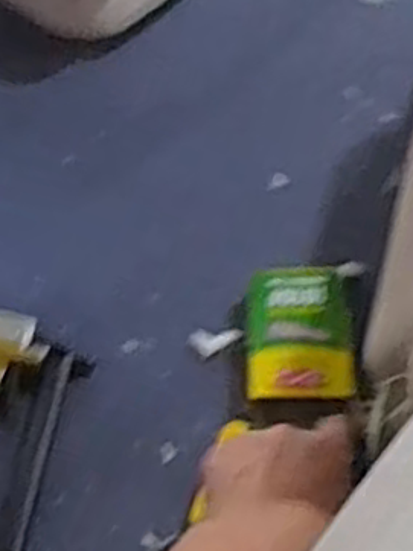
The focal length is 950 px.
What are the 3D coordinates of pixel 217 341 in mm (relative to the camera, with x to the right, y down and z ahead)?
(9, 54, 768)

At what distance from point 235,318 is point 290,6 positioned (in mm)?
352

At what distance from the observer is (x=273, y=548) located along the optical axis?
54.1 cm

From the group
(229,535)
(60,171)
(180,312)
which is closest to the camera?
(229,535)

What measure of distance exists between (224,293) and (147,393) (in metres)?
0.111

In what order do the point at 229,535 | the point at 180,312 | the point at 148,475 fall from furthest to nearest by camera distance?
the point at 180,312 → the point at 148,475 → the point at 229,535

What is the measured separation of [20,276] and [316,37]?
1.201ft

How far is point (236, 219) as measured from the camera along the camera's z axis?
0.831m

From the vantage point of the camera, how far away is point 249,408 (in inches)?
29.01

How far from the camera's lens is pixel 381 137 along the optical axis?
2.828 ft

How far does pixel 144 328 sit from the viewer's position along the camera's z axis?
777 millimetres

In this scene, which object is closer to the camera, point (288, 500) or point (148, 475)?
point (288, 500)

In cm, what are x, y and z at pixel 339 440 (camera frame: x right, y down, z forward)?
(8.3, 10.3, 58.4)

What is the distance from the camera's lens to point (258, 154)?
86.6 cm

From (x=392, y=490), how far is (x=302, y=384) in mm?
264

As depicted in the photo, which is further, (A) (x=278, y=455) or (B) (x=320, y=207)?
(B) (x=320, y=207)

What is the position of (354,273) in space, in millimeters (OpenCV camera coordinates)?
(122, -1, 788)

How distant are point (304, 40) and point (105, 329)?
36.0 centimetres

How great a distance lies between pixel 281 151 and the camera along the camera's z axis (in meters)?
0.866

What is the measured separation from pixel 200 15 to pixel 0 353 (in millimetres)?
410

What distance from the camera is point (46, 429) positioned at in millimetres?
733

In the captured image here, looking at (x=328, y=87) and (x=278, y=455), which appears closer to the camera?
(x=278, y=455)

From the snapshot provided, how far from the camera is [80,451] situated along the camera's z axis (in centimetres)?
72.8
